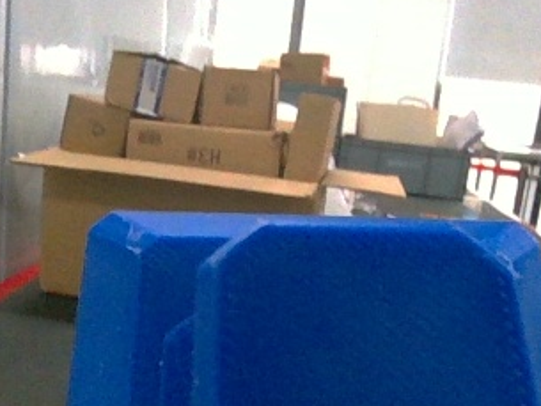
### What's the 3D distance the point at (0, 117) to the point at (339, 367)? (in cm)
128.8 cm

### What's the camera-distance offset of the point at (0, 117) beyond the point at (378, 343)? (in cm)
118.3 cm

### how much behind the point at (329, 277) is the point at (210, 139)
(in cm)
113.3 cm

